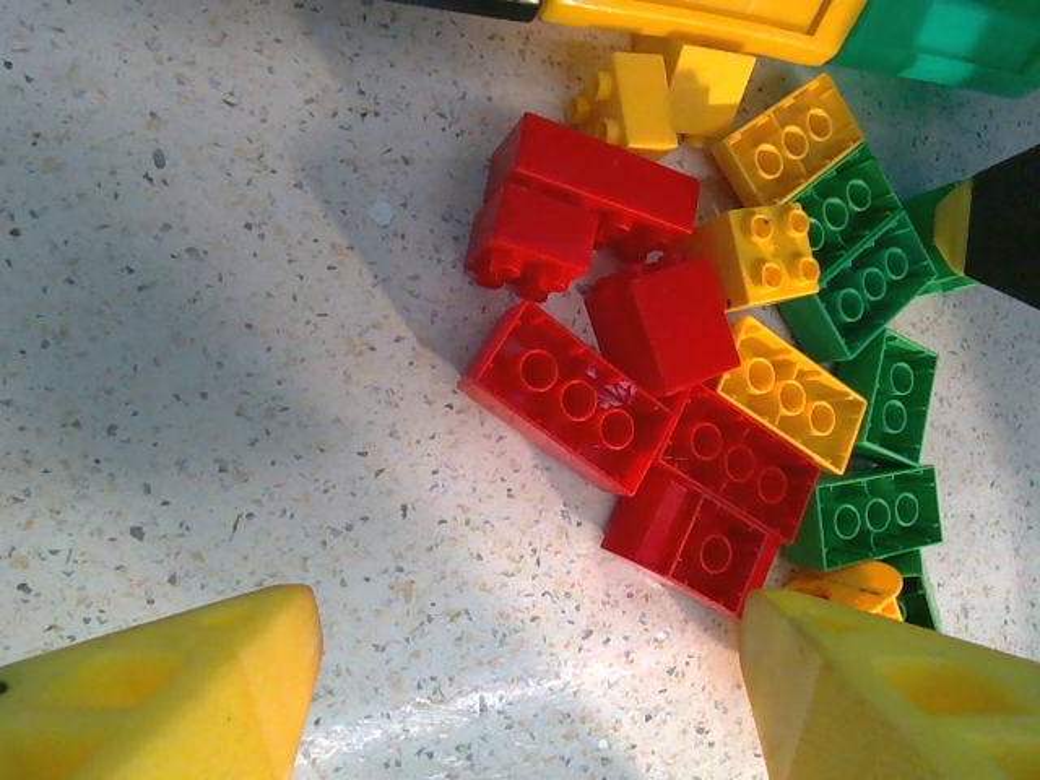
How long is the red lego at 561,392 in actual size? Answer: around 6.5 centimeters
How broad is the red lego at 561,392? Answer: around 3.4 centimeters
